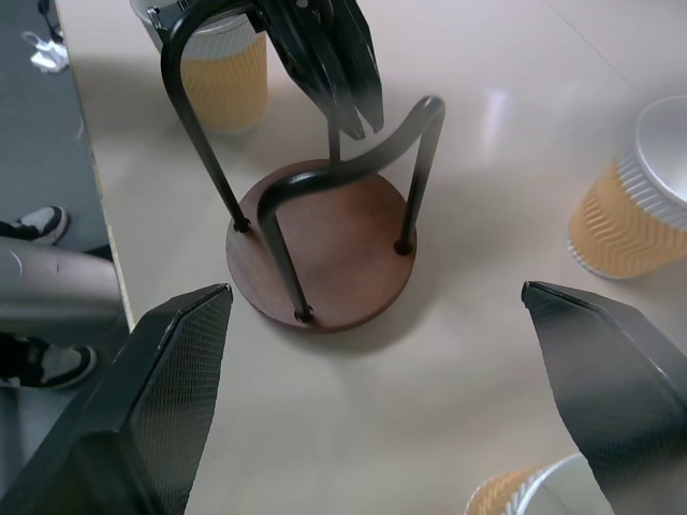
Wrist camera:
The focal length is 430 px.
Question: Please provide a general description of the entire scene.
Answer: A pale tabletop holds a round brown disc with bent black rods rising from it, surrounded by several cups with ribbed tan sleeves. Two dark gripper fingers extend in from the lower left and right, and another black gripper-like mechanism reaches in from the top. At the left, beyond the table's edge, a grey floor and a person's black and white shoes are visible.

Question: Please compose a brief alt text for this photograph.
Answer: A robotic gripper is positioned over a pale table with a round brown disc fitted with black rods and several tan-sleeved cups.

Question: Depth estimate for the point at (196,319), please.
Answer: Approximately 3.2 inches.

